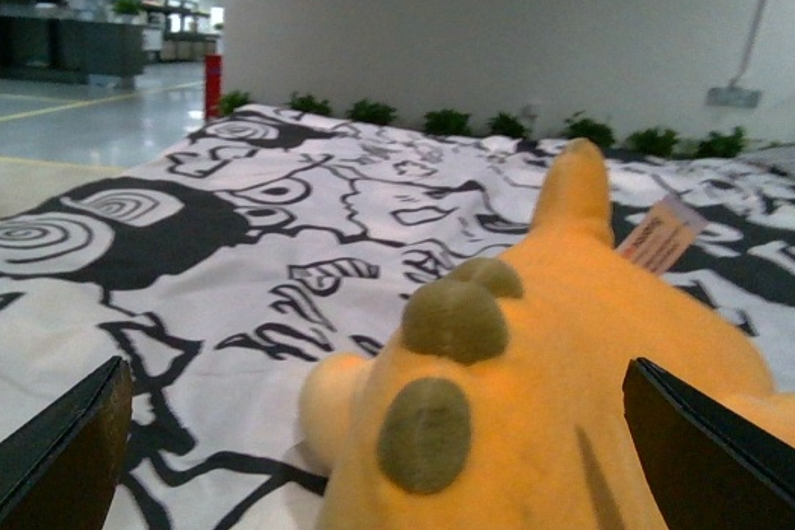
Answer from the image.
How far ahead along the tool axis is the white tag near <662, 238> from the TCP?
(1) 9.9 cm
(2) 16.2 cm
(2)
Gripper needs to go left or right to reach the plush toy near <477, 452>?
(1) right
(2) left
(1)
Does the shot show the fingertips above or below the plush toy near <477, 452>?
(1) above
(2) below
(1)
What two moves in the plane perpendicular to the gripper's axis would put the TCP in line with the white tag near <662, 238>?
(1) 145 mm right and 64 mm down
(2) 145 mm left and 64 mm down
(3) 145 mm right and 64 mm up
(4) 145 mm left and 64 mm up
(1)
